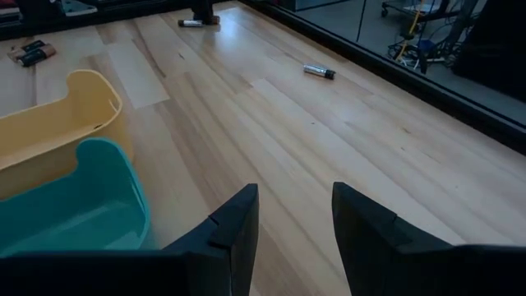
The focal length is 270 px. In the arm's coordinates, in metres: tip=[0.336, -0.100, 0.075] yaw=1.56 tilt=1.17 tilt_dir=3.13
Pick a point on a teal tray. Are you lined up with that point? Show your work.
Teal tray: at (83, 213)
Where the gripper would land if it went straight down: (283, 281)
Offset right in the image ≈ -0.145 m
Offset up in the image ≈ 0.044 m
Image right, in the arm's axes = (cos(yaw), sin(yaw)) = (cos(1.56), sin(1.56)) = (0.011, 1.000)
Image up, in the arm's axes = (-sin(yaw), cos(yaw)) = (-1.000, 0.011)
Move = offset right × image right + offset up × image up = -0.145 × (0.011, 1.000) + 0.044 × (-1.000, 0.011) = (-0.046, -0.145) m
Goal = tip + move = (0.336, -0.100) + (-0.046, -0.145) = (0.290, -0.245) m
Distance to move = √((-0.046)² + (-0.145)²) = 0.152 m
Lined up (within 0.02 m)? 0.152 ≥ 0.02, so no
